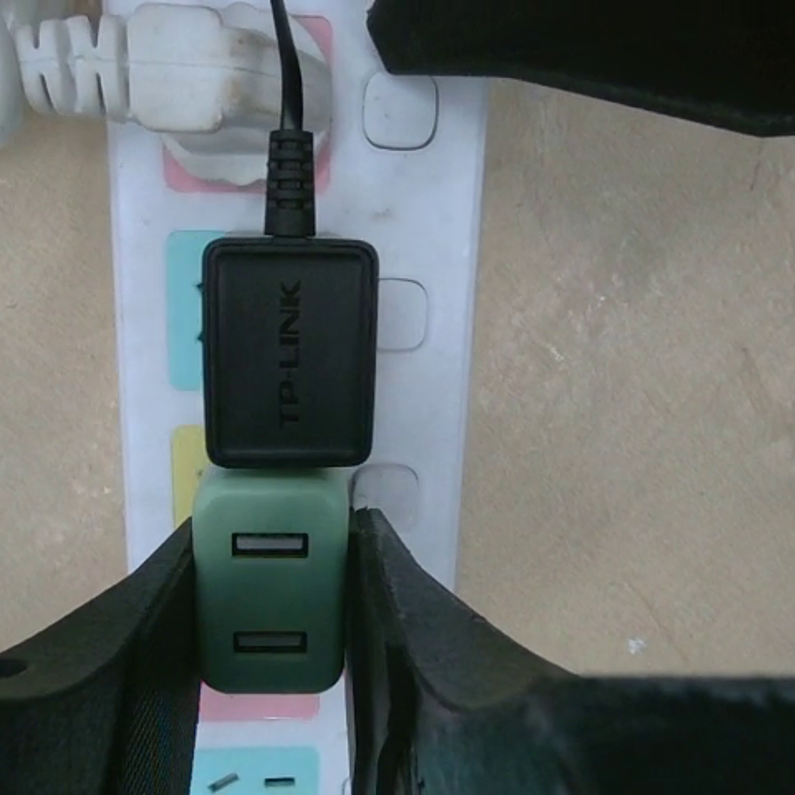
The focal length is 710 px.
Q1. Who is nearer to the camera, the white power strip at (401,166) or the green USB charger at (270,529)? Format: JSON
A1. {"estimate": "green USB charger"}

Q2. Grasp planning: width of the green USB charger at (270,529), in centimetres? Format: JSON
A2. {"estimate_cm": 2.4}

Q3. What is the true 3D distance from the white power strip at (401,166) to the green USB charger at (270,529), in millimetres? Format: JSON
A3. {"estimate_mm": 81}

